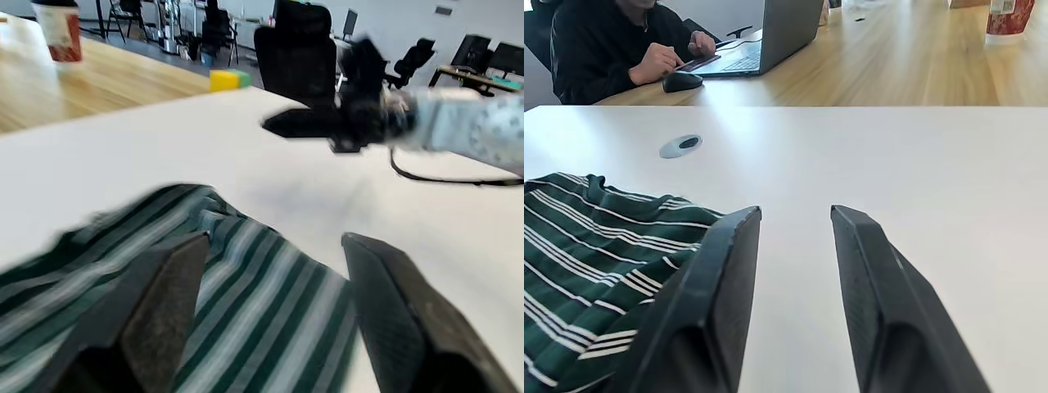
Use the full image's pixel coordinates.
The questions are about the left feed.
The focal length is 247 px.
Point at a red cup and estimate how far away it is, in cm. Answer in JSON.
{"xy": [60, 28], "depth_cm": 49.1}
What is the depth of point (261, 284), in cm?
19.7
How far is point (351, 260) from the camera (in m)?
0.09
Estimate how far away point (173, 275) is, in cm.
7.1
